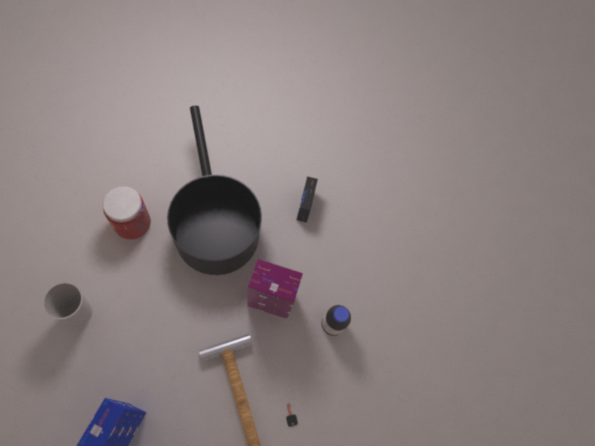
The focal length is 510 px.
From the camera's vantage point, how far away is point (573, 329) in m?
1.19

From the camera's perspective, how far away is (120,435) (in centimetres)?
89.8

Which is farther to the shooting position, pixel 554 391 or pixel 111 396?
pixel 554 391

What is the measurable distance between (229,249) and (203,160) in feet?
0.70

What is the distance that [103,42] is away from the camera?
135.9 centimetres

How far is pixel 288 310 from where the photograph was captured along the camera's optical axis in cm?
105.4

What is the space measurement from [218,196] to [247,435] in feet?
1.75

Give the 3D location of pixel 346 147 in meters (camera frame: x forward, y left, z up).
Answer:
(1.313, -0.126, 0.195)

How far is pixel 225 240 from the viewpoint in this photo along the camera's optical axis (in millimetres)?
1180

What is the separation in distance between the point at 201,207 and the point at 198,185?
8.3 cm

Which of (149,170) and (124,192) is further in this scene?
(149,170)

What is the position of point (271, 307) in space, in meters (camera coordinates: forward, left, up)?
(1.073, 0.054, -0.178)

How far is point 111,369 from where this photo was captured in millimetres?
1054

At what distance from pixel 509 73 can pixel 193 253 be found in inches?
40.51

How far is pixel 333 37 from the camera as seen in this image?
144.6 cm

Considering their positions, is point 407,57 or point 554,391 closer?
point 554,391

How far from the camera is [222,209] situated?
3.966 feet
